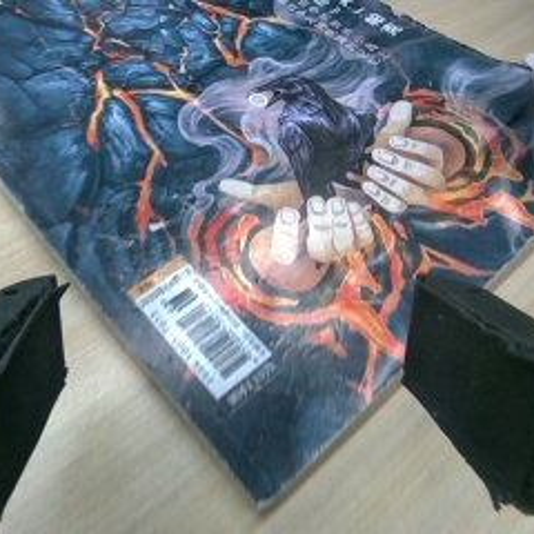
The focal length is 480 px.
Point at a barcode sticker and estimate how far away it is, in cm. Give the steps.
Position in the image: (212, 339)
Endpoints: (157, 276), (244, 377)
Span in the image = √((244 − 157)² + (377 − 276)²) = 133 px
True span ≈ 3.7 cm
Depth = focal length × true span ÷ span in the image = 480 × 3.7 ÷ 133 = 13.4 cm
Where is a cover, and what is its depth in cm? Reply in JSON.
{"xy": [261, 156], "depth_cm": 16.7}
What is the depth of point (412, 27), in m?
0.21
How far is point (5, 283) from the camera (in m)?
0.14
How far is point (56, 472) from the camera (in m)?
0.12
